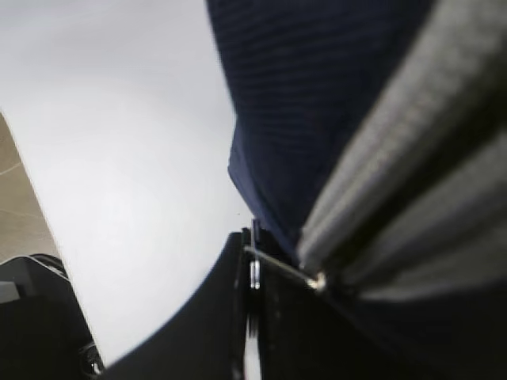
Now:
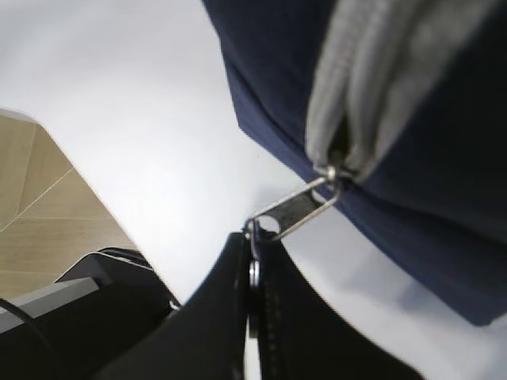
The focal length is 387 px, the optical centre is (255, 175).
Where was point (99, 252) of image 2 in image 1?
[31, 256]
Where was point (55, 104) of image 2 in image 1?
[24, 96]
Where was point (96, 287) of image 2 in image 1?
[16, 296]
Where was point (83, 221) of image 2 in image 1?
[22, 219]
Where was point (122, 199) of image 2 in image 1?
[71, 222]
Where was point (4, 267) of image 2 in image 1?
out of view
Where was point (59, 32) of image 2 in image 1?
[51, 22]
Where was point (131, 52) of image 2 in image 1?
[125, 63]
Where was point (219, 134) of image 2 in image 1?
[200, 173]
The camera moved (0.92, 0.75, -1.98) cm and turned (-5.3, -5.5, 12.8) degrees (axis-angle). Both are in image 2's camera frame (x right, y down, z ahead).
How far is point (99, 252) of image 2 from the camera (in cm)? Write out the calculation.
Match in image 1: (31, 256)
Lens distortion: small
Without the rotation = (31, 256) rotated by (5.3, 5.5, -12.8) degrees = (99, 257)
Parallax in y = 257 - 252 = 5 px, too small to triangulate
Estimated depth ≈ 91.5 cm
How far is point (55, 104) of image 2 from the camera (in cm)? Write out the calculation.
Match in image 1: (24, 96)
Lens distortion: small
Without the rotation = (24, 96) rotated by (5.3, 5.5, -12.8) degrees = (53, 111)
Parallax in y = 111 - 104 = 7 px, too small to triangulate
Estimated depth ≈ 23.2 cm
